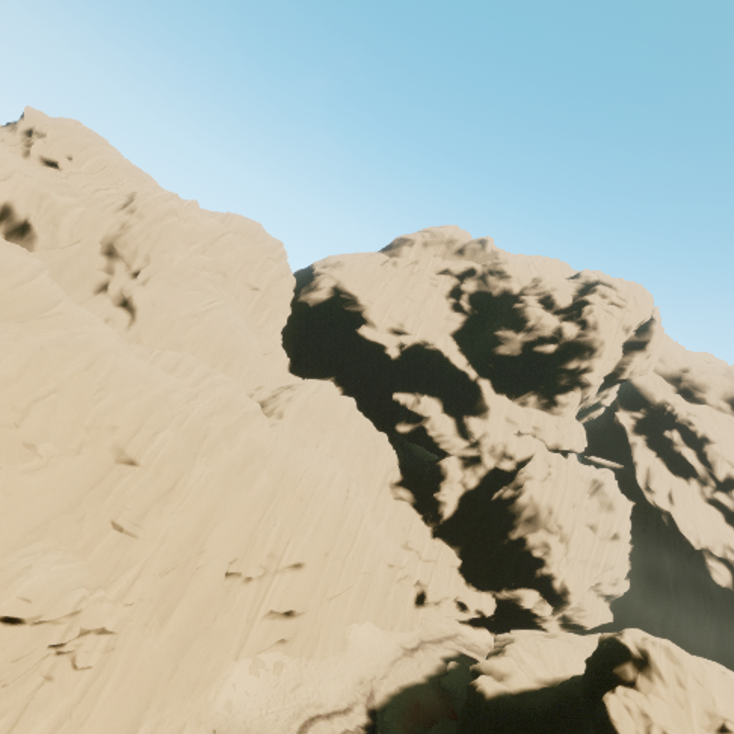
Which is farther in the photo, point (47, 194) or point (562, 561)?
point (562, 561)

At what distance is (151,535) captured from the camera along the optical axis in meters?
21.0

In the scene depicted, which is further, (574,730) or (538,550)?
(538,550)

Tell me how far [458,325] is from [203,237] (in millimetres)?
28498

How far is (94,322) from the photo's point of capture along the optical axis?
25.6 meters

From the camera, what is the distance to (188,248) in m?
42.3

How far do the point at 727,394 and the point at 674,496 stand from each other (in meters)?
23.0

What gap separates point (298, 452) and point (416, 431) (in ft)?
58.6

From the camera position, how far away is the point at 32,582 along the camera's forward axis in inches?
656

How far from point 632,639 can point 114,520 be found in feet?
71.2

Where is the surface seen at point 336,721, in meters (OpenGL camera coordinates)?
(-1.47, -18.19, -25.87)

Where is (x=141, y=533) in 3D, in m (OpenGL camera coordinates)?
(-9.12, -6.77, -20.77)

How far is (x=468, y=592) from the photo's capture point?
4346cm

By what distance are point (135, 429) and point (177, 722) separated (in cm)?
1202

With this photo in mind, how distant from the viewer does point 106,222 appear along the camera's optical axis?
1497 inches

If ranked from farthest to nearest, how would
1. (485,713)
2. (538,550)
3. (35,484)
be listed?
(538,550), (485,713), (35,484)

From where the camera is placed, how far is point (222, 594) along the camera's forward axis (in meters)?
27.1

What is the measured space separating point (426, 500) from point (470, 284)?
2663cm

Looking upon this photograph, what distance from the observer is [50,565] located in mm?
17634

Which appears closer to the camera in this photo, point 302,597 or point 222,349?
point 302,597

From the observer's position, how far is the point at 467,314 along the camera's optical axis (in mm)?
56375

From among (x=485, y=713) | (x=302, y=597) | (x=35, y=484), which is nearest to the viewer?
(x=35, y=484)

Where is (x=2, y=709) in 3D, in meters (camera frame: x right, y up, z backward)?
(-11.07, -10.43, -16.10)
